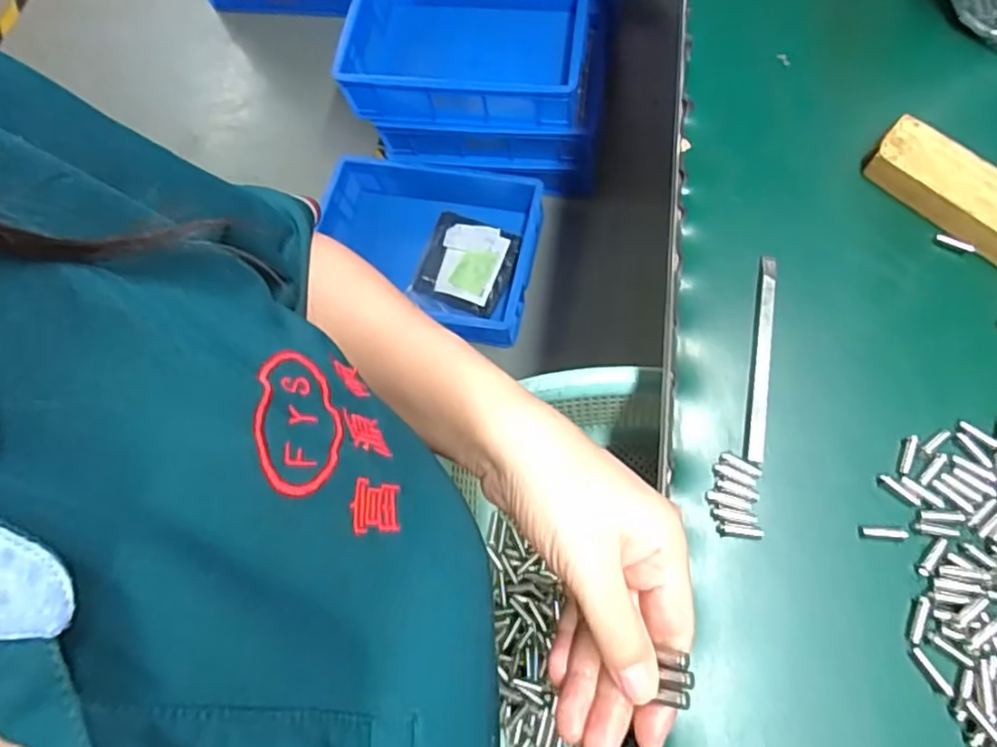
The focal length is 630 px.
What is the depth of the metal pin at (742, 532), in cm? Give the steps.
Opposite edges: (716, 528), (763, 534)
Physical size ≈ 2.4 cm
Size in the image = sqrt((763 - 716)^2 + (534 - 528)^2) = 47 px
Distance from the camera = focal length * physical size / size in the image = 630 * 2.4 / 47 = 32.2 cm
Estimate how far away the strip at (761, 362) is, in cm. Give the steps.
Opposite edges: (770, 257), (752, 466)
Physical size ≈ 11.7 cm
Size in the image = sqrt((770 - 752)^2 + (466 - 257)^2) = 210 px
Distance from the camera = focal length * physical size / size in the image = 630 * 11.7 / 210 = 35.1 cm
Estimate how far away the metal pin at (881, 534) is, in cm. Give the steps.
Opposite edges: (859, 532), (909, 535)
Physical size ≈ 2.5 cm
Size in the image = sqrt((909 - 859)^2 + (535 - 532)^2) = 50 px
Distance from the camera = focal length * physical size / size in the image = 630 * 2.5 / 50 = 31.5 cm
